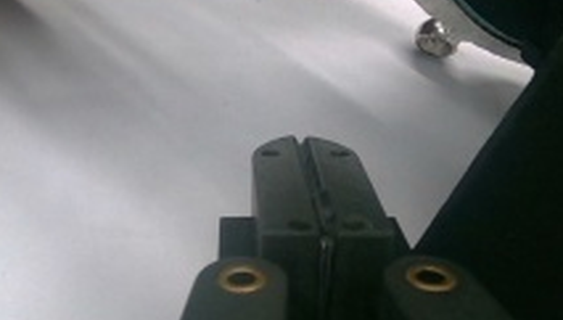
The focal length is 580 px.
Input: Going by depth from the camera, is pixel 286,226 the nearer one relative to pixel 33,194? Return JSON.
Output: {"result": true}
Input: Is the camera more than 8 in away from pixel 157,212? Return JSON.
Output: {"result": false}
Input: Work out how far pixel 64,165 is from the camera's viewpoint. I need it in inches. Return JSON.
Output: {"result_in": 5.3}
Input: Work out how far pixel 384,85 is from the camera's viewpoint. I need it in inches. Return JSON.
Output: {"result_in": 6.3}
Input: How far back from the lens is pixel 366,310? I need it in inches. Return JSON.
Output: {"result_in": 3.0}
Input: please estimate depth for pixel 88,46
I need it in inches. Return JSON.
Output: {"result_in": 6.2}
